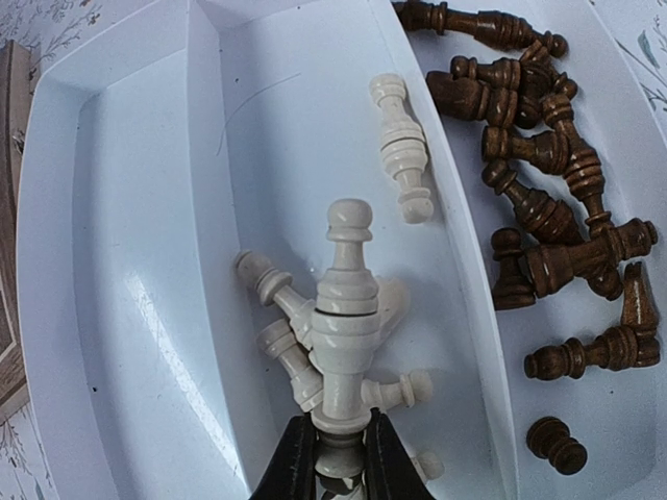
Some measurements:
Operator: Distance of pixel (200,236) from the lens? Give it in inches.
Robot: Depth: 4.2 inches.
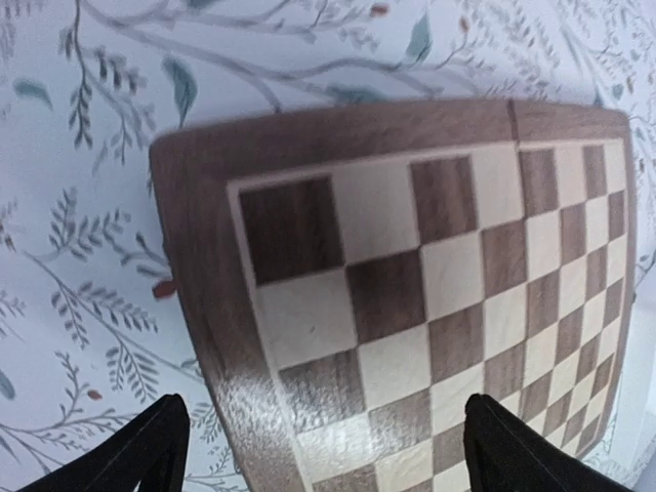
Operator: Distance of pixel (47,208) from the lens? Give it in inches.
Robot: Depth: 4.0 inches.
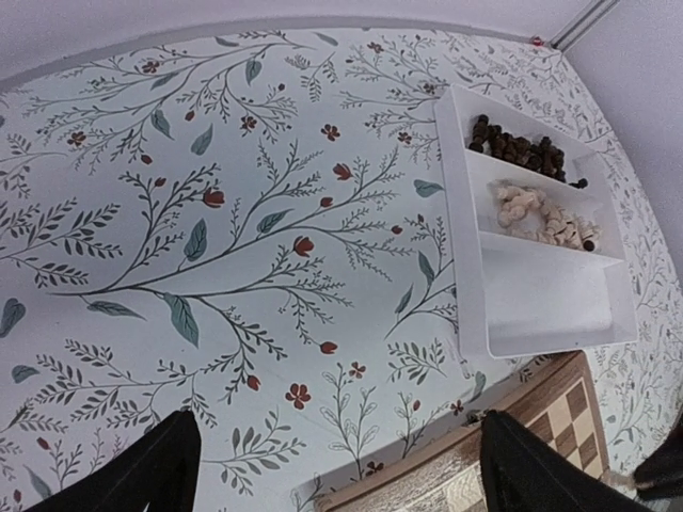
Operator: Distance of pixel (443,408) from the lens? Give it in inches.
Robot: Depth: 10.2 inches.
